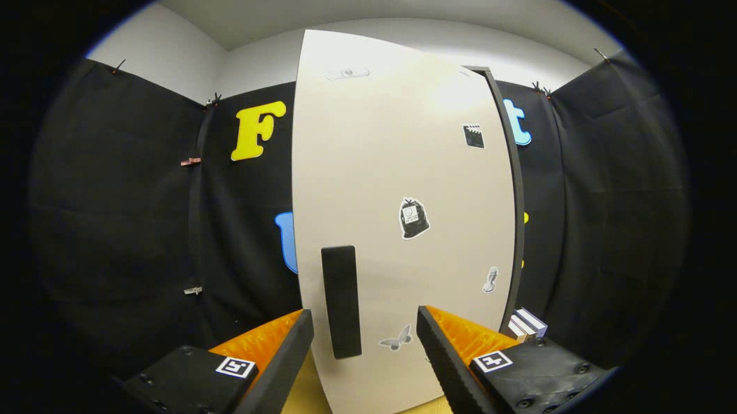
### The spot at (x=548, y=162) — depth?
31.5 inches

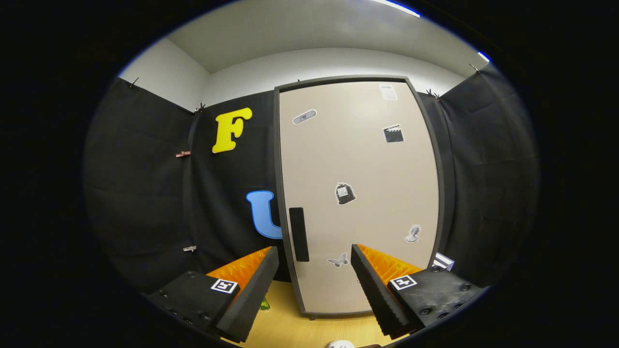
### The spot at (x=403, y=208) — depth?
11.0 inches

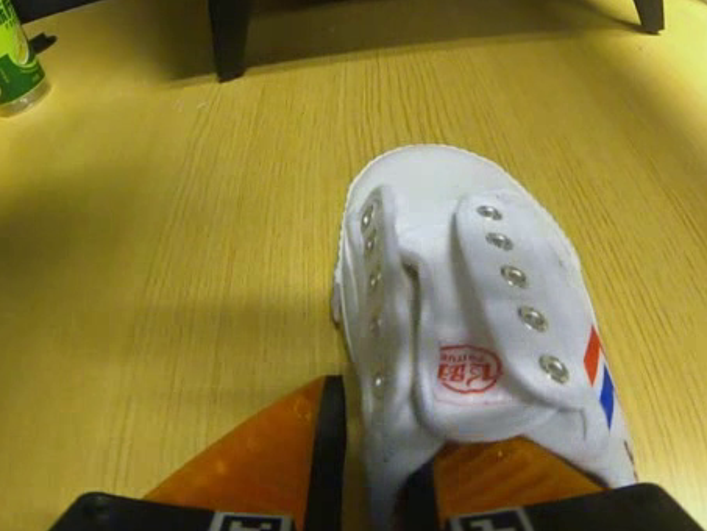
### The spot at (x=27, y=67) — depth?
13.9 inches

